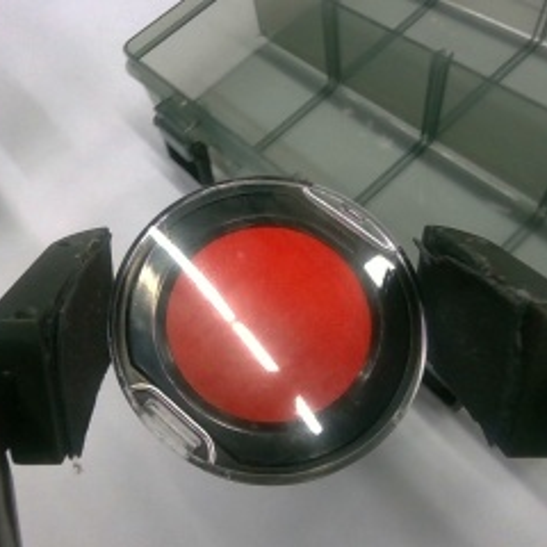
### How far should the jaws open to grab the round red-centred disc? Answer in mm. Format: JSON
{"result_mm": 35}

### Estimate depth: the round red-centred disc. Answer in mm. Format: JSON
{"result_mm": 85}

